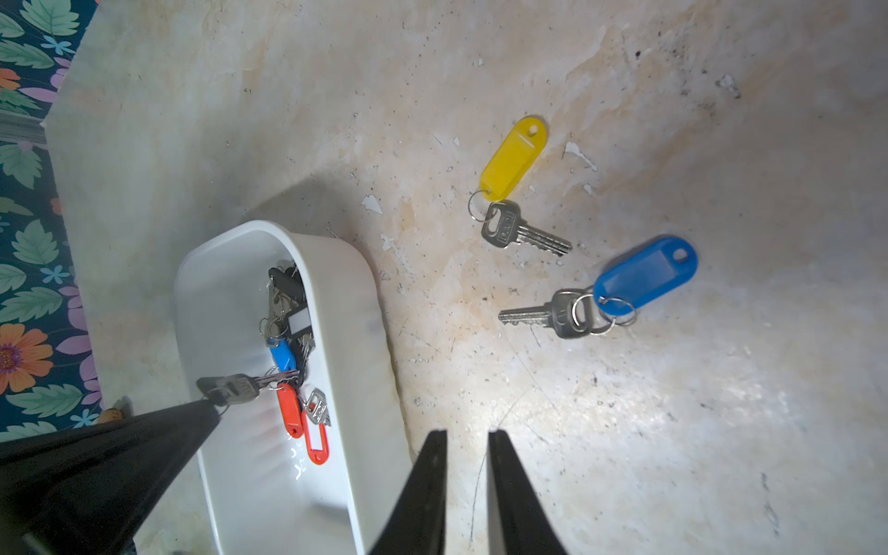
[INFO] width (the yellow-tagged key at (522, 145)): 20 millimeters
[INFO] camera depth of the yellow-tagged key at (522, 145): 172 millimeters
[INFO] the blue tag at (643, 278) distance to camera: 149 millimeters
